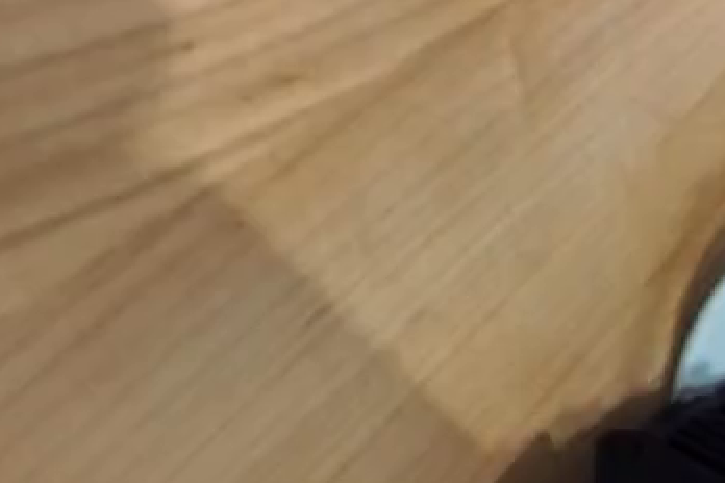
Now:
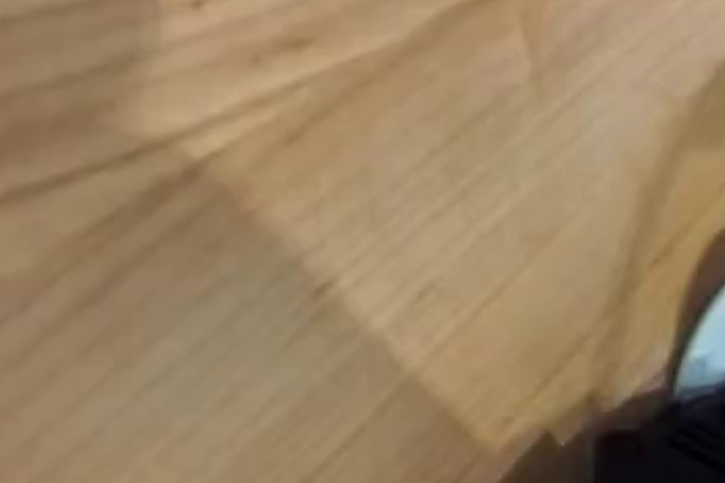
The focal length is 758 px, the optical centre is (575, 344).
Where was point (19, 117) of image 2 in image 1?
[15, 163]
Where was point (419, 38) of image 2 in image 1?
[409, 69]
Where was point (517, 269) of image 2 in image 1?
[512, 290]
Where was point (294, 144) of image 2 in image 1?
[286, 177]
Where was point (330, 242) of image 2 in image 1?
[323, 271]
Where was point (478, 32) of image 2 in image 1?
[467, 60]
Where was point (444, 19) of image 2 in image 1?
[433, 49]
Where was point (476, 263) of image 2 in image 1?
[470, 286]
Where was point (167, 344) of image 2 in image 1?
[163, 376]
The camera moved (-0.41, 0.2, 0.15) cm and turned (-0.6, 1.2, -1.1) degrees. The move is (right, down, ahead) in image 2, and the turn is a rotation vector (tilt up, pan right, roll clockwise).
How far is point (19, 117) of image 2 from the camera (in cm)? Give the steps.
In image 1: (15, 163)
Lens distortion: small
Without the rotation = (15, 163) rotated by (0.6, -1.2, 1.1) degrees = (-8, 141)
Shift in x = -8 − 19 = -27 px
Pixels from centre = -8 − 575 = -583 px
Depth = (focal length × move right − pixels from centre × move ahead) / shift = (758 × (-0.41) − (-583) × 0.15) / (-27) = (-310.78 − (-87.45)) / (-27) = -223.33 / (-27) = 8.3 cm
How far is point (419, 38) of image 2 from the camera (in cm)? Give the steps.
In image 1: (409, 69)
Lens distortion: small
Without the rotation = (409, 69) rotated by (0.6, -1.2, 1.1) degrees = (397, 55)
Shift in x = 397 − 419 = -22 px
Pixels from centre = 397 − 575 = -178 px
Depth = (focal length × move right − pixels from centre × move ahead) / shift = (758 × (-0.41) − (-178) × 0.15) / (-22) = (-310.78 − (-26.7)) / (-22) = -284.08 / (-22) = 12.9 cm
